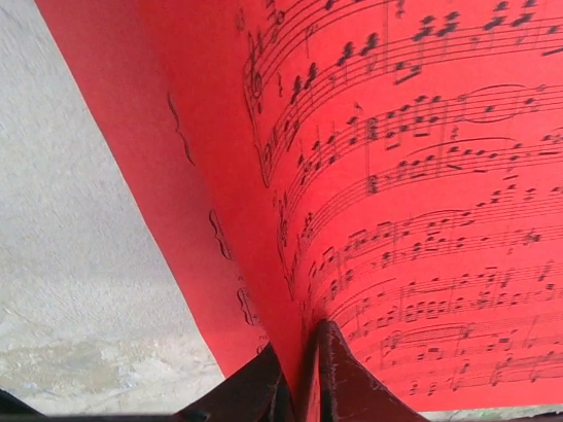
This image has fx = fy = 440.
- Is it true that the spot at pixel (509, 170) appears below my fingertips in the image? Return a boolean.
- false
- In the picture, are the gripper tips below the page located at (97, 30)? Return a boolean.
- true
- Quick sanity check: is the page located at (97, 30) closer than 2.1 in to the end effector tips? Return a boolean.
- false
